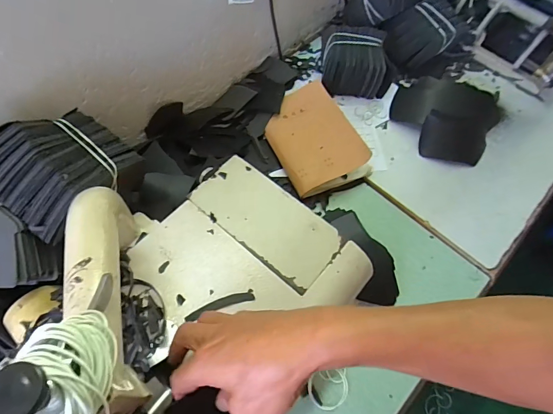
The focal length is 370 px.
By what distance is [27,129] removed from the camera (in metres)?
0.365

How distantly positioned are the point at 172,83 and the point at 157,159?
0.133 m

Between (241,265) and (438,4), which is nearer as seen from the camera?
(241,265)

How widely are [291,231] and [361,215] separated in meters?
0.218

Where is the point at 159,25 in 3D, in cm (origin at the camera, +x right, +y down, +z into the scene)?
(-16.1, -24.8, 49.4)

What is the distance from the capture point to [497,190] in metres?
0.689

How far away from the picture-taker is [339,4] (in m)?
0.848

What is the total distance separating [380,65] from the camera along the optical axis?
0.703 meters

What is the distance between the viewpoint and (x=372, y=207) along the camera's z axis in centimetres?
62.4

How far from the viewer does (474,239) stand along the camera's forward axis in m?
0.645

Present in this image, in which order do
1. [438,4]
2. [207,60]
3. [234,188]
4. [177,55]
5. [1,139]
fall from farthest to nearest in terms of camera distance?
[438,4] > [207,60] > [177,55] > [234,188] > [1,139]

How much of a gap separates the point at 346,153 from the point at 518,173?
1.089 feet

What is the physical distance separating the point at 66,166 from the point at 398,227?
18.87 inches

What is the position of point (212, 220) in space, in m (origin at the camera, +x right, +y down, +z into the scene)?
(-0.077, 0.015, 0.432)

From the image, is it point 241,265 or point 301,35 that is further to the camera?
point 301,35

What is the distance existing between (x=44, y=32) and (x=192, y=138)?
0.252 metres

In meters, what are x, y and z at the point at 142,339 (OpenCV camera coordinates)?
(-0.133, 0.132, 0.357)

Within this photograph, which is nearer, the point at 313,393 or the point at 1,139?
the point at 1,139

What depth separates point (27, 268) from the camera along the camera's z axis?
0.351 meters

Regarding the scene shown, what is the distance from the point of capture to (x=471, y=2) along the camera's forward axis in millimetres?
831

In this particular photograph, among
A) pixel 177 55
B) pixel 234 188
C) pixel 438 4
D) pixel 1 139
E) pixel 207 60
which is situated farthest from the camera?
pixel 438 4

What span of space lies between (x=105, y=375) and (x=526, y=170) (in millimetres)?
768

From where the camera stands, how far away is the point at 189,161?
561 mm
